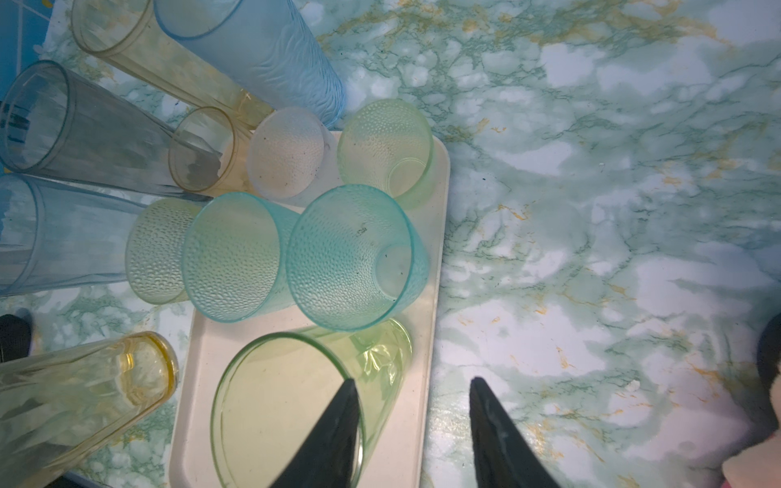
### In the wrist image, what vertical offset does the pale blue tumbler at [253, 38] have from the end effector's pointing axis?
a) 0.117 m down
b) 0.117 m up
b) 0.117 m up

### Can you confirm the teal tumbler at [237, 236] lies to the right of the end effector?
a) No
b) Yes
a) No

### How far are you from the cup at [291, 156]? Measure from the fingertips.
a) 0.533 m
b) 0.190 m
c) 0.318 m
b) 0.190 m

### Need depth of the pale blue tumbler at [253, 38] from the camera.
a) 0.185 m
b) 0.093 m
c) 0.366 m
d) 0.047 m
a) 0.185 m

